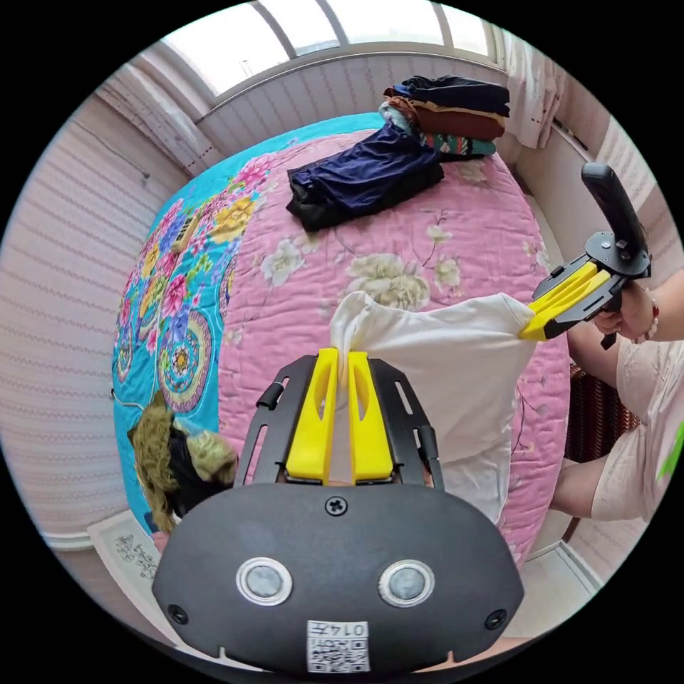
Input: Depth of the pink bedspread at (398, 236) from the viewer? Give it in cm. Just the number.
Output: 33.2
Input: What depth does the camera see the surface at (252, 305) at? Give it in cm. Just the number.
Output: 38.3
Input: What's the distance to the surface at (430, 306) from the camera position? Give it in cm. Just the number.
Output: 30.2
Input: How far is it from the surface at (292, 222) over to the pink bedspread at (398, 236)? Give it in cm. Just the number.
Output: 23.8
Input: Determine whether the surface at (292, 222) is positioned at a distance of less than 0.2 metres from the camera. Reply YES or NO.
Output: NO
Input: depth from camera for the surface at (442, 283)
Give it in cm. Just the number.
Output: 29.9
